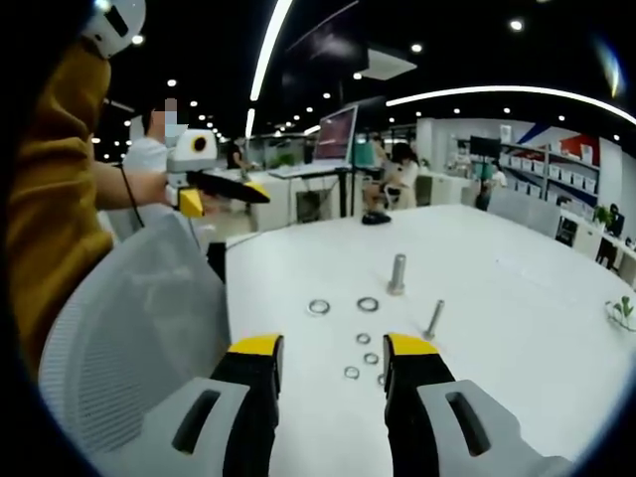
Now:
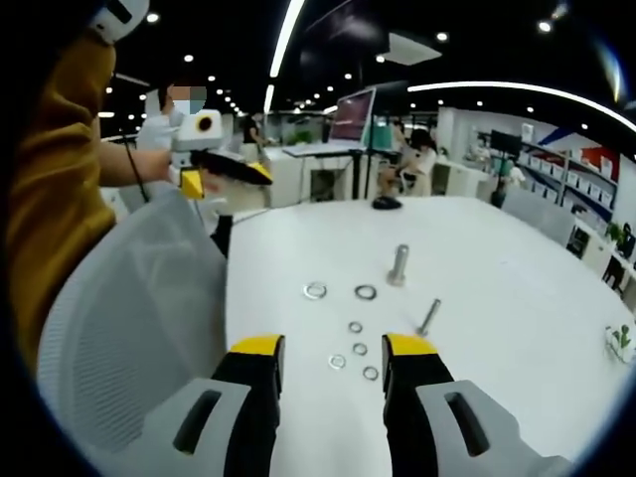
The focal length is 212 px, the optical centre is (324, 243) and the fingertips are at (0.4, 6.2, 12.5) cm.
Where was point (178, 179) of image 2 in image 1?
[175, 199]
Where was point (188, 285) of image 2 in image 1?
[189, 311]
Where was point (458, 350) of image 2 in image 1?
[464, 354]
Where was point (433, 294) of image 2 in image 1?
[436, 297]
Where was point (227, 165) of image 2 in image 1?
[222, 185]
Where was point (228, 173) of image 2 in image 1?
[223, 194]
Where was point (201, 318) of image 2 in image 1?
[202, 347]
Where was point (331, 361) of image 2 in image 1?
[338, 373]
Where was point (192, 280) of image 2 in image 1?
[192, 306]
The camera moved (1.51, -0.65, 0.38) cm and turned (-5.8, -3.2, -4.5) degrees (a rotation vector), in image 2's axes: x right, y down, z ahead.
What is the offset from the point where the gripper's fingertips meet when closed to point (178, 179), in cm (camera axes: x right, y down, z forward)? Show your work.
Match in image 1: (175, 199)
Lens distortion: too large to triangulate
Estimated depth: about 20.8 cm
Right of the camera: about -18.2 cm
Down from the camera: about -7.9 cm
Offset = (right, down, depth) - fingertips = (-18.2, -7.9, 20.8) - (0.4, 6.2, 12.5) = (-18.6, -14.1, 8.3) cm
Between the fingers? no
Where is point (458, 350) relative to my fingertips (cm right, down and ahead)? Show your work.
Match in image 1: (464, 354)
Lens distortion: too large to triangulate
Estimated depth: about 20.5 cm
Right of the camera: about 17.2 cm
Down from the camera: about 13.7 cm
Offset = (right, down, depth) - fingertips = (17.2, 13.7, 20.5) - (0.4, 6.2, 12.5) = (16.8, 7.5, 8.0) cm
Between the fingers? no
